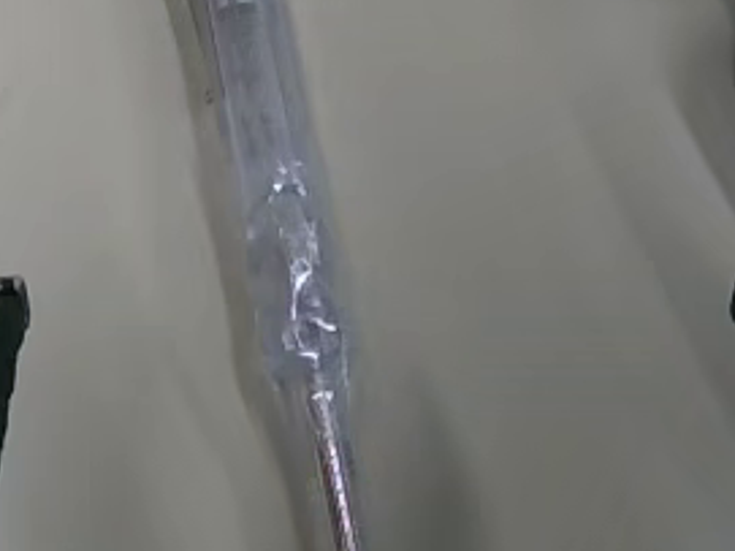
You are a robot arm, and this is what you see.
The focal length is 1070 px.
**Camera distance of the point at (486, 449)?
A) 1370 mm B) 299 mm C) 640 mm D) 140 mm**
D)

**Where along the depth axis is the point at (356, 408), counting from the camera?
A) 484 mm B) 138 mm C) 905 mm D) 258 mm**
B)

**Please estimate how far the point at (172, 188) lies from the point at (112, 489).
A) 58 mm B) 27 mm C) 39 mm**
C)

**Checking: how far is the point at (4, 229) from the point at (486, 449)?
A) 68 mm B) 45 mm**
A)

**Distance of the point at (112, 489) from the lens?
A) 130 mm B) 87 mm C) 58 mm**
A)

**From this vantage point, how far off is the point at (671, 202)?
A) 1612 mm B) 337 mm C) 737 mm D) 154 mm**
D)

